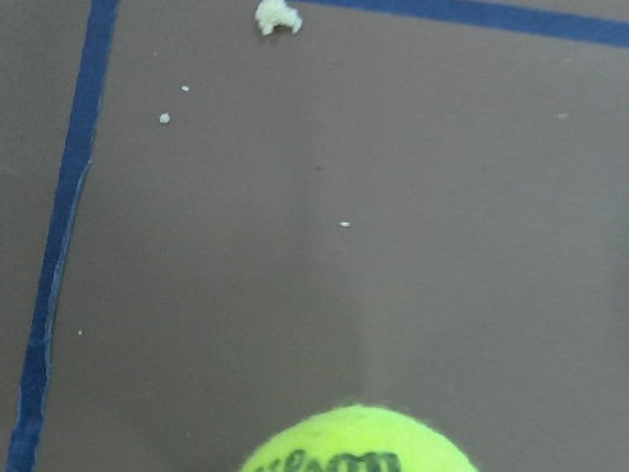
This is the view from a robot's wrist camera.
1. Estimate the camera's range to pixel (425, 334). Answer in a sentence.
The z-distance from the camera to pixel (425, 334) is 20.9 cm.
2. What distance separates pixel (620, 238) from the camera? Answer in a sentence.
By my estimate, pixel (620, 238) is 21.6 cm from the camera.
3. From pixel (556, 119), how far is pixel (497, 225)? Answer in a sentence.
Going straight from pixel (556, 119) to pixel (497, 225) covers 4.6 cm.
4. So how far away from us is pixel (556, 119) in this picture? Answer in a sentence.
The distance from the camera to pixel (556, 119) is 21.7 cm.
